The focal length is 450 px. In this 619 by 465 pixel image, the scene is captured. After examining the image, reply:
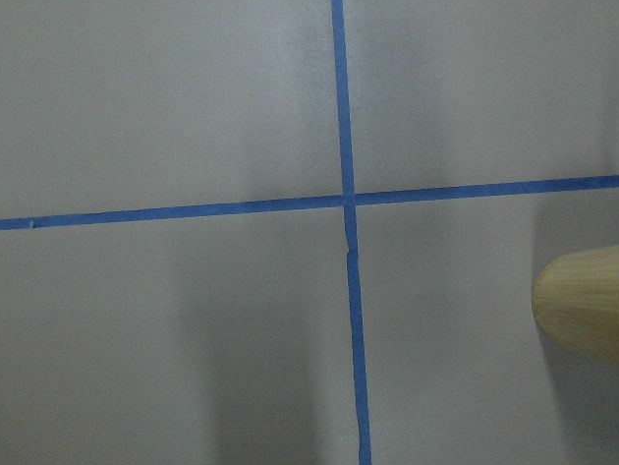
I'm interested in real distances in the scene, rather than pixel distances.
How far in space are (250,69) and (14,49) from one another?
23.2 cm

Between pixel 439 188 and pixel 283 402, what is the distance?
223mm

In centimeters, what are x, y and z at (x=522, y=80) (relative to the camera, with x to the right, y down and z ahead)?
(18.1, -12.9, 38.4)

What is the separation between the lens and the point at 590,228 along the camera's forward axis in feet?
1.210

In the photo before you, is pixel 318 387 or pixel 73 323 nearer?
pixel 318 387

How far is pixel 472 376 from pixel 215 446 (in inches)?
8.68

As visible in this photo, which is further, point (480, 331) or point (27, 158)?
point (27, 158)

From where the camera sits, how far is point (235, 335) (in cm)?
38.9

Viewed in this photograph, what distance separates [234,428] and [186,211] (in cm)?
18.9

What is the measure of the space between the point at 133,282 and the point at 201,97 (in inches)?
6.93

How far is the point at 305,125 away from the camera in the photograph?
0.399 m

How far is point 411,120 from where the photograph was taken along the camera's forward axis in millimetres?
390

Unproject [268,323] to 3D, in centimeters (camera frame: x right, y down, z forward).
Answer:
(-3.5, 7.8, 38.7)

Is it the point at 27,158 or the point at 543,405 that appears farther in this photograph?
the point at 27,158

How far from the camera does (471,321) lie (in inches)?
14.63

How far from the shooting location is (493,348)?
1.208 ft

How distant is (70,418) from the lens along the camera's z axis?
39.7 centimetres

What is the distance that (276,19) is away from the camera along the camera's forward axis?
410mm

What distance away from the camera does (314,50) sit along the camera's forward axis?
1.325ft

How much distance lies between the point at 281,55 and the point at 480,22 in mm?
176

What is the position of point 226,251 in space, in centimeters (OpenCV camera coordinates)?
(-7.2, 1.6, 39.6)
